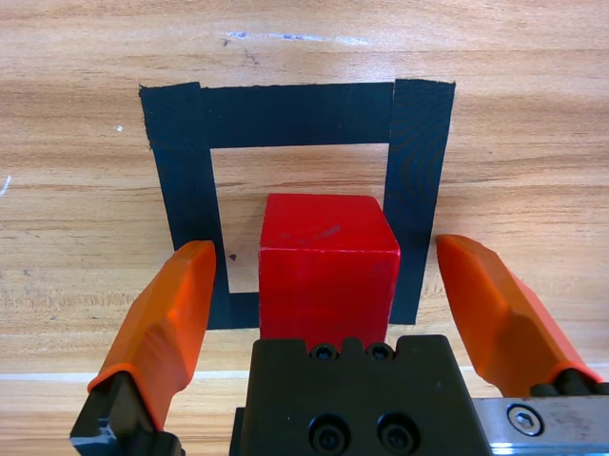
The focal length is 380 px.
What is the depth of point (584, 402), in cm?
7.4
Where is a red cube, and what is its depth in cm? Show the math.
Location: (328, 261)
Edges: (259, 271), (398, 271)
Size in the image = 398 - 259 = 139 px
Physical size: about 4.0 cm
Depth = focal length * physical size / size in the image = 380 * 4.0 / 139 = 10.9 cm
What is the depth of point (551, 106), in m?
0.12
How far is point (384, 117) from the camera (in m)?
0.13
